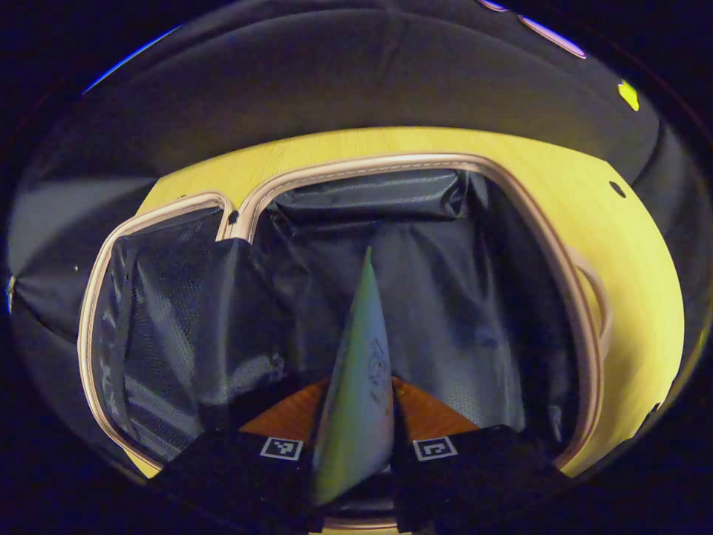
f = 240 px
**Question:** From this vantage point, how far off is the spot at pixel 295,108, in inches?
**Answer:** About 9.0 in

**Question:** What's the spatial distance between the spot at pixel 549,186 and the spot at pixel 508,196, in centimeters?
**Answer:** About 22.7 cm

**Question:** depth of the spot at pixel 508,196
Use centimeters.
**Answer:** About 15.8 cm

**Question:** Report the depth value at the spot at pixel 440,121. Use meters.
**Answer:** About 0.263 m

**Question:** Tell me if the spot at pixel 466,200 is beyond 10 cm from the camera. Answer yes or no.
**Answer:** Yes

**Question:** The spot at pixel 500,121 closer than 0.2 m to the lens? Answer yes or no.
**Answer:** No

